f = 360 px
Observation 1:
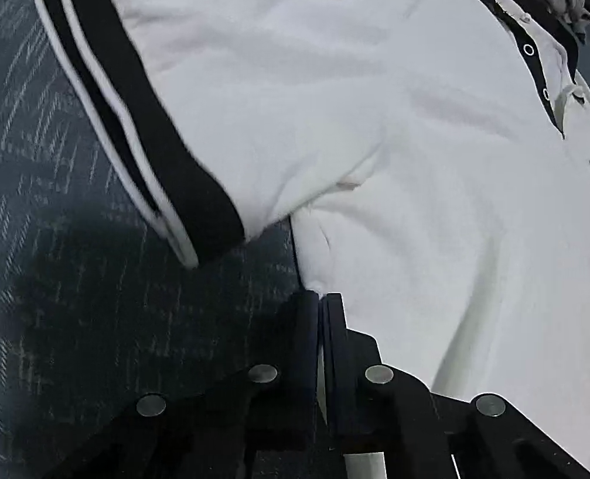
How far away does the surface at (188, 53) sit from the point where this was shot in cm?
12.5
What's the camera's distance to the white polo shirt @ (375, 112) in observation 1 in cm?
16.0
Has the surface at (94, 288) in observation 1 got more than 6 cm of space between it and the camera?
Yes.
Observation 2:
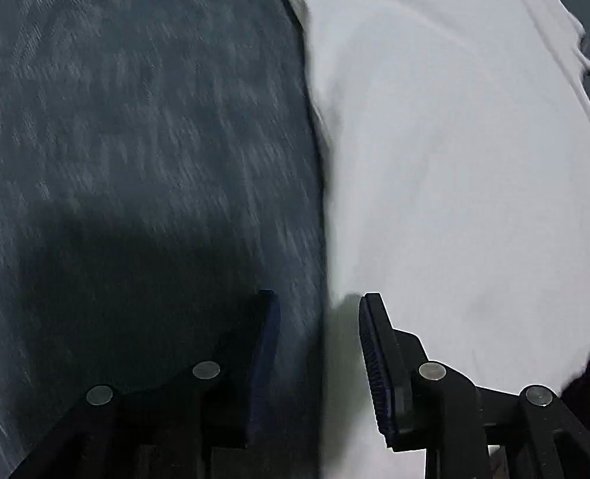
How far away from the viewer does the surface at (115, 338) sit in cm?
10.6
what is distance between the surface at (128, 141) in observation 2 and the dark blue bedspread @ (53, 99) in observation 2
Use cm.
3.4
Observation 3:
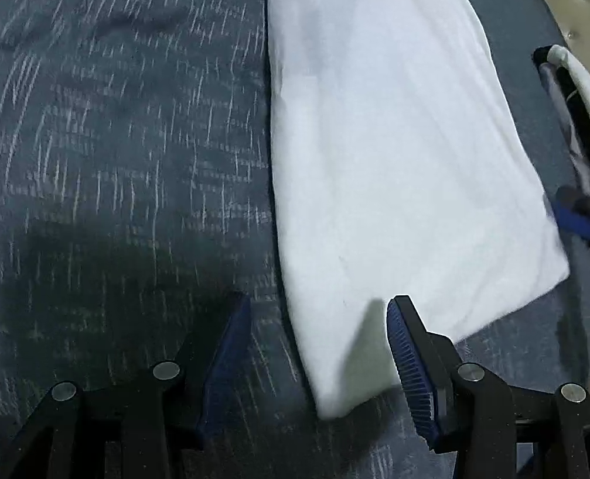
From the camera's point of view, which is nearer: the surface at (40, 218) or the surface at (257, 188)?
surface at (40, 218)
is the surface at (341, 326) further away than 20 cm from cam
No.
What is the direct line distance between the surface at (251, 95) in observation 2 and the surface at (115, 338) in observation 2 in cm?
10.6
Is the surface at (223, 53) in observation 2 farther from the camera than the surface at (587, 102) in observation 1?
No.
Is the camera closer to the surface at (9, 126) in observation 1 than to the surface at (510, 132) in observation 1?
Yes.
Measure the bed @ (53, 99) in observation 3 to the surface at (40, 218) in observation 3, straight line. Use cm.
4.1
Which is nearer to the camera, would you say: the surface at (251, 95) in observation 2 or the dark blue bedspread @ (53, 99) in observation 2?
dark blue bedspread @ (53, 99) in observation 2
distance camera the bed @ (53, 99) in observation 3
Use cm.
9.5
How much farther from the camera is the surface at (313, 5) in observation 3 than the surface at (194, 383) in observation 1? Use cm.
4.2
